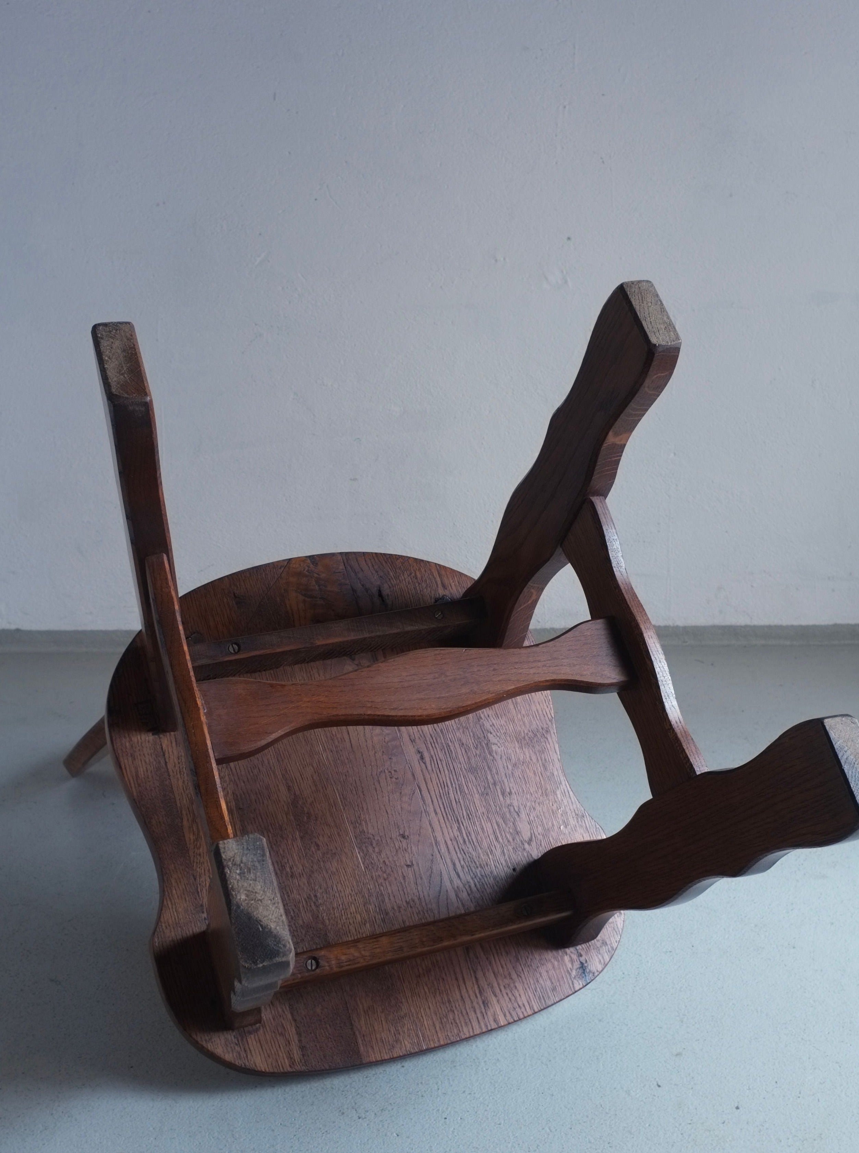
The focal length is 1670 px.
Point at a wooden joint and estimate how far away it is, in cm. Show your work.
Position in the image: (408, 690)
Edge pixels: (208, 724), (623, 655)
Size in pixels = √((623 - 208)² + (724 - 655)²) = 421 px
True size ≈ 34.0 cm
Distance = focal length × true size / size in pixels = 1670 × 34.0 / 421 = 134.9 cm
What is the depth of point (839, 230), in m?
1.930
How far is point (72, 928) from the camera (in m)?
1.715
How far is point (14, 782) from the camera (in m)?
1.876
